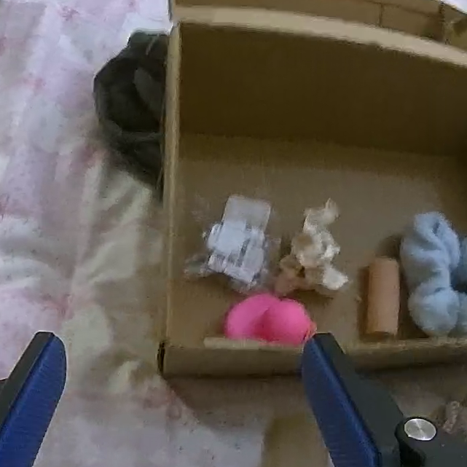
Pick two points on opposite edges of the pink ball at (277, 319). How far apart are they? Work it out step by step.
Physical span ~ 5.0 cm
Edges: (226, 314), (313, 323)
Span in pixels = sqrt((313 - 226)**2 + (323 - 314)**2) = 87 px
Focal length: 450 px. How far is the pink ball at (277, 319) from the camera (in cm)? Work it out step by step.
Depth = focal length * physical span / span in pixels = 450 * 5.0 / 87 = 25.9 cm
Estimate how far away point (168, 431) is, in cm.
21.9
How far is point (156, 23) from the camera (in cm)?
49.0
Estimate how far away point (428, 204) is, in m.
0.322
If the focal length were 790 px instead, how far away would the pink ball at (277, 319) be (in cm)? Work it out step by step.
Depth = focal length * physical span / span in pixels = 790 * 5.0 / 87 = 45.4 cm
